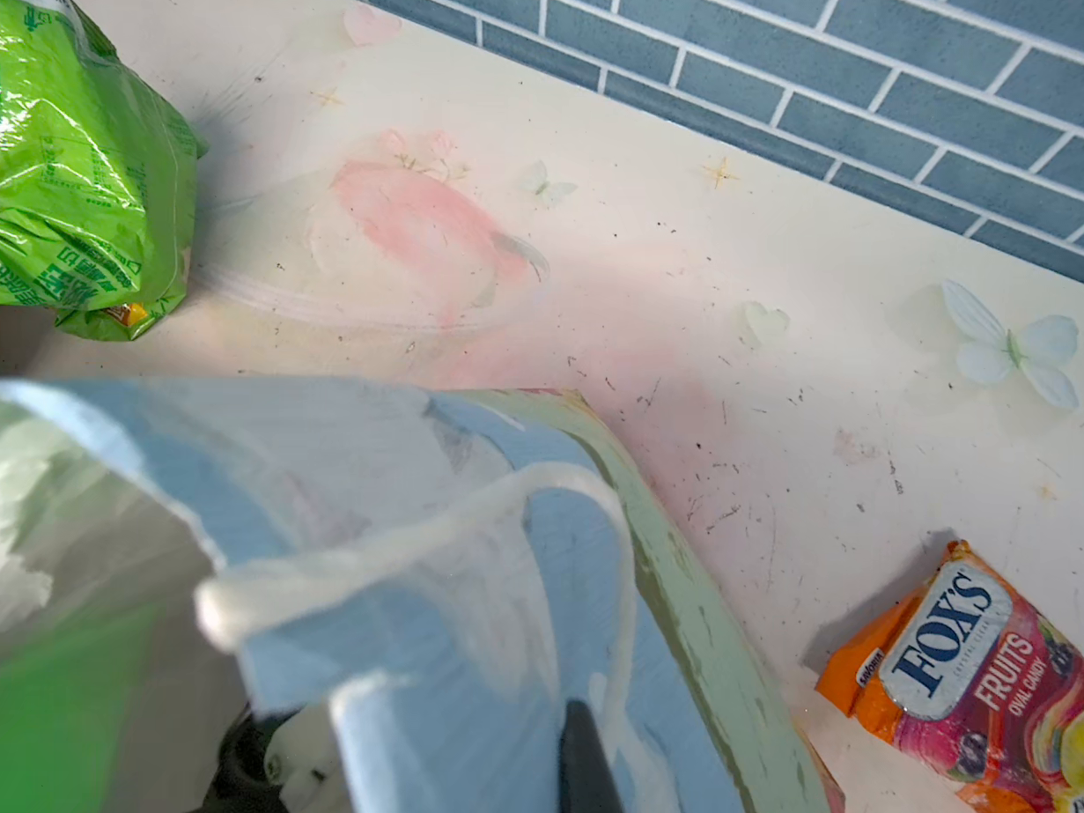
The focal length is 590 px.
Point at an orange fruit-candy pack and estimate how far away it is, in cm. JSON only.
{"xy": [958, 679], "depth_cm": 30.6}
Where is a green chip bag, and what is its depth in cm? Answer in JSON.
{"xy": [71, 234], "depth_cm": 32.1}
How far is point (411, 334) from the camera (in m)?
0.411
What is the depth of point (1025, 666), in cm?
30.6
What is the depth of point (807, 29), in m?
0.439
